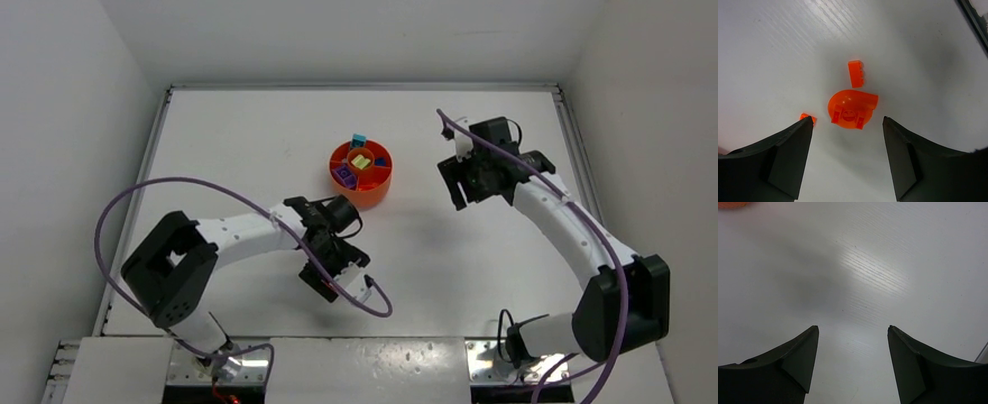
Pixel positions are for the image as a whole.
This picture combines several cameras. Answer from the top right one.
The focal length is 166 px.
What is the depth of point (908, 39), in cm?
13.8
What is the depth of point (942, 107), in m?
0.17
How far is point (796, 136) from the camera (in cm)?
11.1
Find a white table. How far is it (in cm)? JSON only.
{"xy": [768, 50], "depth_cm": 15.2}
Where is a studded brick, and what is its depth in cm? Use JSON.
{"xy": [856, 73], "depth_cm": 15.0}
